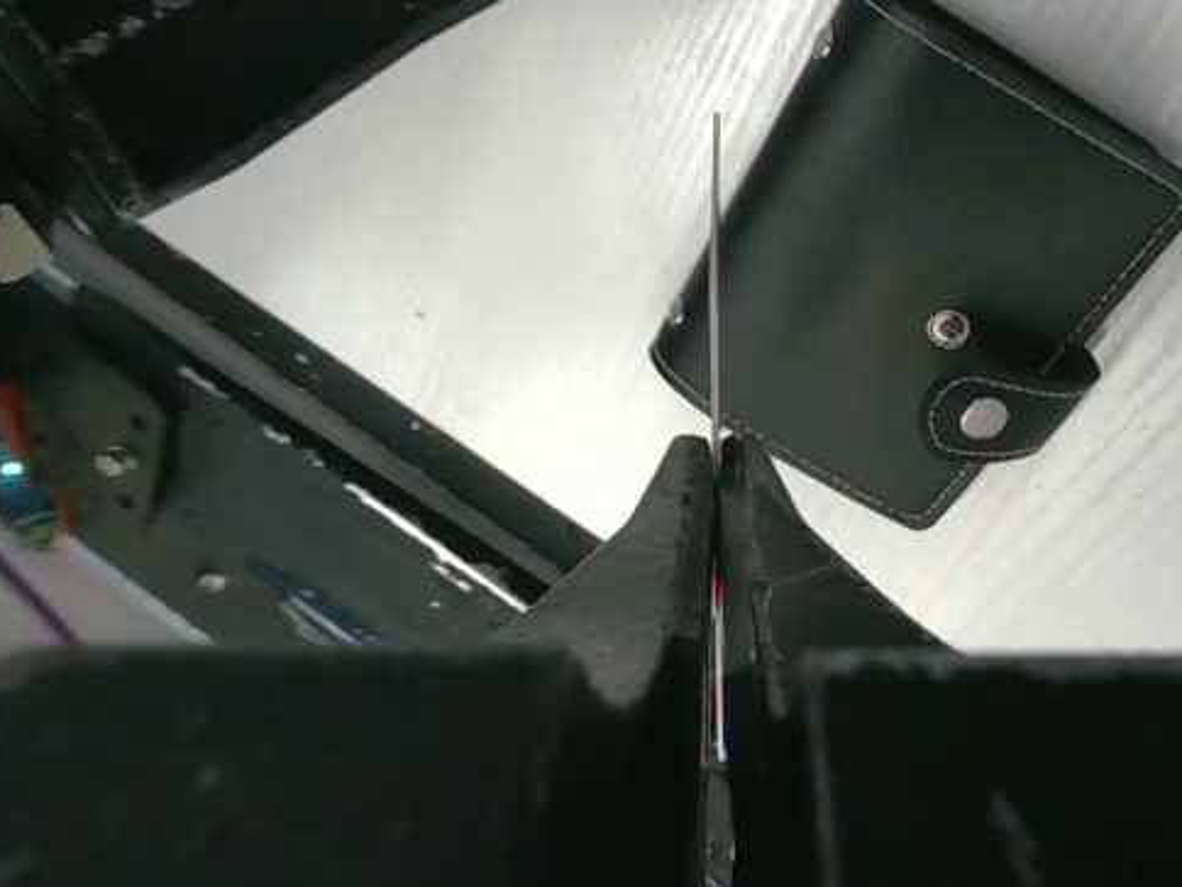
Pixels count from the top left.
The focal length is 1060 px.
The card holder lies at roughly 21.2 cm from the camera.
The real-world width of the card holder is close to 8.5 cm.
